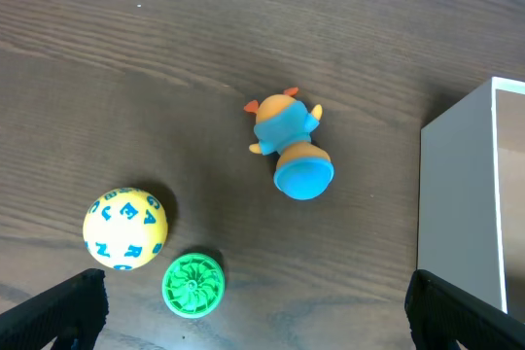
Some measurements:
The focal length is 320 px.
Which side should I shove the yellow lettered ball from, right or left, so it slides out of the frame across the closer side edge?
Answer: Right.
Would you be wrong to say the yellow lettered ball is in neither the centre nor the right of the picture?
Answer: No.
If paint floods the photo upward from the bottom, does the green disc stay clear of it longer than the yellow lettered ball?
Answer: No.
